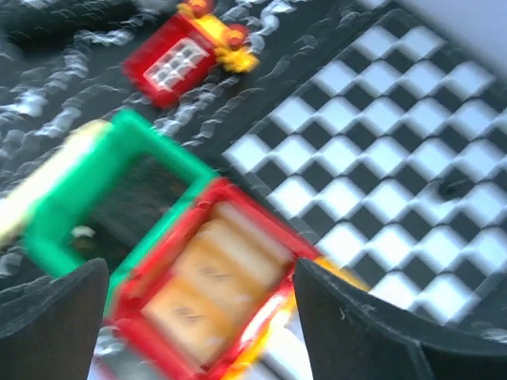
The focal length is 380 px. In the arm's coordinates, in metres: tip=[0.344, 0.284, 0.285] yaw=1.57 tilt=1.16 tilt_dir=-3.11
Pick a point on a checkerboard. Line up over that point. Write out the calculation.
Checkerboard: at (382, 158)
Spot straight below the gripper: (223, 308)
Error right in the image ≈ 0.181 m
Error up in the image ≈ 0.162 m
Image right, in the arm's axes = (cos(yaw), sin(yaw)) = (cos(1.57), sin(1.57)) = (0.001, 1.000)
Image up, in the arm's axes = (-sin(yaw), cos(yaw)) = (-1.000, 0.001)
Move = error right * image right + error up * image up = 0.181 * (0.001, 1.000) + 0.162 * (-1.000, 0.001) = (-0.162, 0.181) m
New position = tip + move = (0.344, 0.284) + (-0.162, 0.181) = (0.182, 0.465) m
Distance to move = sqrt((-0.162)^2 + 0.181^2) = 0.243 m
Lined up before the move (within 0.02 m)? 0.243 >= 0.02, so no
